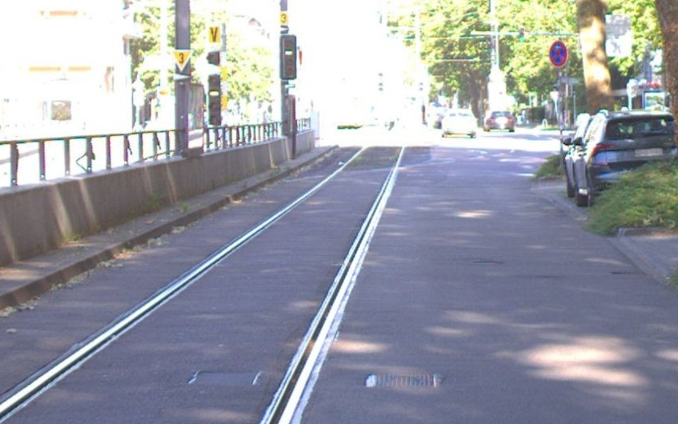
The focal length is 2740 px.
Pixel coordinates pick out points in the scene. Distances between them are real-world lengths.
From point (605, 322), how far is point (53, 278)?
504cm

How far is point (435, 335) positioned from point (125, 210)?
14.0 meters

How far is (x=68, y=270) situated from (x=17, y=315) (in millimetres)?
3629

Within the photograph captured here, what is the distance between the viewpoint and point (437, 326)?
1921 centimetres

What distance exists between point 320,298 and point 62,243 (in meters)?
5.74

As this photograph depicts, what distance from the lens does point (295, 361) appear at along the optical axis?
16.5 m

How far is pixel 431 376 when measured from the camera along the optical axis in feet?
50.9

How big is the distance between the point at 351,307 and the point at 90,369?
532 centimetres

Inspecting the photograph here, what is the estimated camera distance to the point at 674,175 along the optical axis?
115 ft

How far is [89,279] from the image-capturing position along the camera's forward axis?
24.0 metres

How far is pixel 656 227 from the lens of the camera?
109ft

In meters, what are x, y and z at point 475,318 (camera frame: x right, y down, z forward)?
(1.00, 0.78, 20.05)

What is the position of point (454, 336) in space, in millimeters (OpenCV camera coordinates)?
(768, 824, 18346)

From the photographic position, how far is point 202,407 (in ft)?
45.5

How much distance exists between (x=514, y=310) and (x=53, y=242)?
261 inches

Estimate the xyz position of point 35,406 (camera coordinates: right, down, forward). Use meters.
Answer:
(-1.58, 1.01, 14.37)

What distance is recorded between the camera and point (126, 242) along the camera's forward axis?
2770 cm

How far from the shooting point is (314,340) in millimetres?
17882
